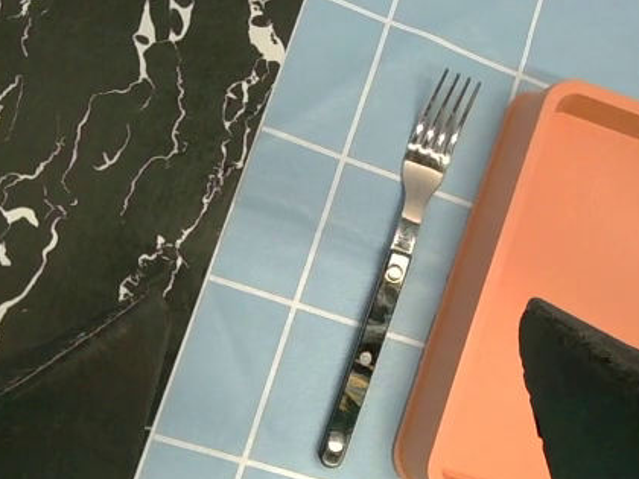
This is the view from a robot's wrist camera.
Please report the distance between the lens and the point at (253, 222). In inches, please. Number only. 12.2
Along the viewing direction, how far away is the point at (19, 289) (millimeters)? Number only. 291
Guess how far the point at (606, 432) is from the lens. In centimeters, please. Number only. 9.7
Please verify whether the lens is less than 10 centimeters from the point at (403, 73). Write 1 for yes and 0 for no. 0
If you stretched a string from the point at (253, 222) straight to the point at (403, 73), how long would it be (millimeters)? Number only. 116
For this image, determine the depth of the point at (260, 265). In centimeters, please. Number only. 30.8
